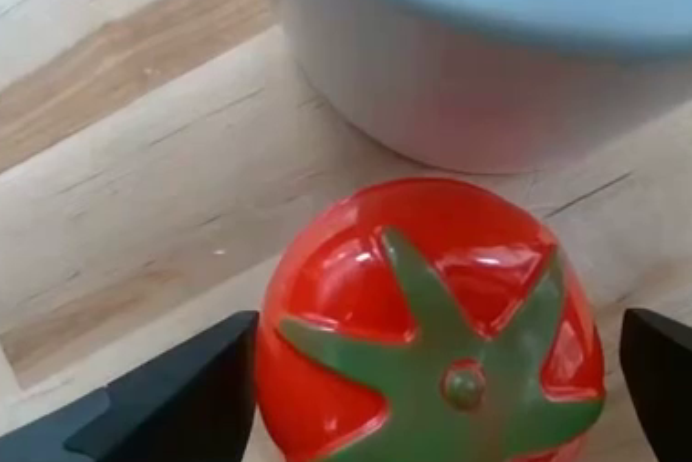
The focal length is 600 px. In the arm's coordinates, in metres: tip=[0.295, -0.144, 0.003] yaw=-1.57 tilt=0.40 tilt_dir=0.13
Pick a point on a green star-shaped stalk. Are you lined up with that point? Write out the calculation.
Green star-shaped stalk: pixel (473, 415)
Going straight down, the gripper lands at: (450, 332)
Error right in the image ≈ 0.002 m
Error up in the image ≈ -0.007 m
Image right, in the arm's axes = (cos(yaw), sin(yaw)) = (cos(-1.57), sin(-1.57)) = (0.001, -1.000)
Image up, in the arm's axes = (-sin(yaw), cos(yaw)) = (1.000, 0.001)
Move = error right × image right + error up × image up = 0.002 × (0.001, -1.000) + (-0.007) × (1.000, 0.001) = (-0.007, -0.002) m
Target = tip + move = (0.295, -0.144) + (-0.007, -0.002) = (0.288, -0.146) m
Distance to move = √((-0.007)² + (-0.002)²) = 0.007 m
Lined up (within 0.02 m)? 0.007 < 0.02, so yes
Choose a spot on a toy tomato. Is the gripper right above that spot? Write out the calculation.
Toy tomato: pixel (431, 366)
Going straight down, the gripper lands at: (450, 332)
Error right in the image ≈ -0.004 m
Error up in the image ≈ 0.000 m
Image right, in the arm's axes = (cos(yaw), sin(yaw)) = (cos(-1.57), sin(-1.57)) = (0.001, -1.000)
Image up, in the arm's axes = (-sin(yaw), cos(yaw)) = (1.000, 0.001)
Move = error right × image right + error up × image up = -0.004 × (0.001, -1.000) + 0.000 × (1.000, 0.001) = (0.000, 0.004) m
Target = tip + move = (0.295, -0.144) + (0.000, 0.004) = (0.295, -0.140) m
Distance to move = √(0.000² + 0.004²) = 0.004 m
Lined up (within 0.02 m)? 0.004 < 0.02, so yes
